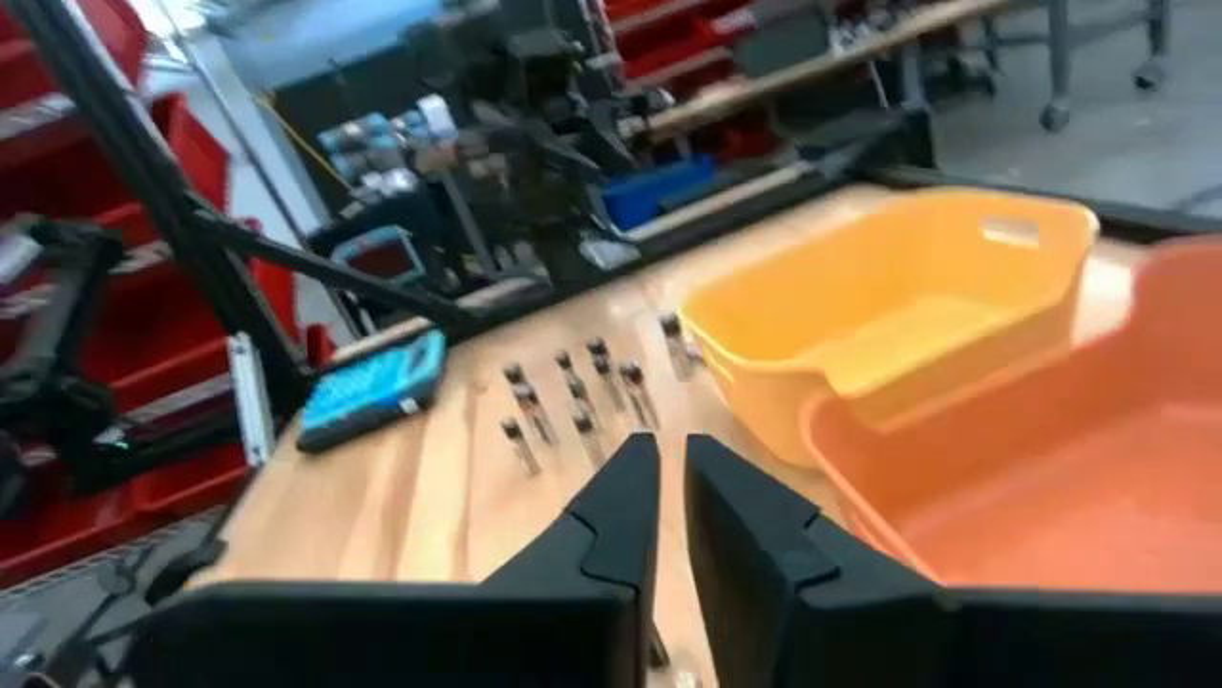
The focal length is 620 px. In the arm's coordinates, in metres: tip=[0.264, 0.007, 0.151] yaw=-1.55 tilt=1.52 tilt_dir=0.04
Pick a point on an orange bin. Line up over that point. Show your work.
Orange bin: pixel (1041, 486)
Where the gripper would land: below the image
Gap right in the image: about 0.125 m
Gap up in the image: about 0.128 m
Image right, in the arm's axes = (cos(yaw), sin(yaw)) = (cos(-1.55), sin(-1.55)) = (0.021, -1.000)
Image up, in the arm's axes = (-sin(yaw), cos(yaw)) = (1.000, 0.021)
Move = gap right * image right + gap up * image up = 0.125 * (0.021, -1.000) + 0.128 * (1.000, 0.021) = (0.131, -0.122) m
Goal = tip + move = (0.264, 0.007) + (0.131, -0.122) = (0.395, -0.115) m
Distance to move = sqrt(0.131^2 + (-0.122)^2) = 0.179 m
Lined up to begin with (within 0.02 m)? 0.179 >= 0.02, so no
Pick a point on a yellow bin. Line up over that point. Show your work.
Yellow bin: pixel (875, 316)
Where the gripper would land: below the image
Gap right in the image: about 0.126 m
Gap up in the image: about 0.311 m
Image right, in the arm's axes = (cos(yaw), sin(yaw)) = (cos(-1.55), sin(-1.55)) = (0.021, -1.000)
Image up, in the arm's axes = (-sin(yaw), cos(yaw)) = (1.000, 0.021)
Move = gap right * image right + gap up * image up = 0.126 * (0.021, -1.000) + 0.311 * (1.000, 0.021) = (0.314, -0.119) m
Goal = tip + move = (0.264, 0.007) + (0.314, -0.119) = (0.578, -0.112) m
Distance to move = sqrt(0.314^2 + (-0.119)^2) = 0.336 m
Lined up to begin with (within 0.02 m)? 0.336 >= 0.02, so no
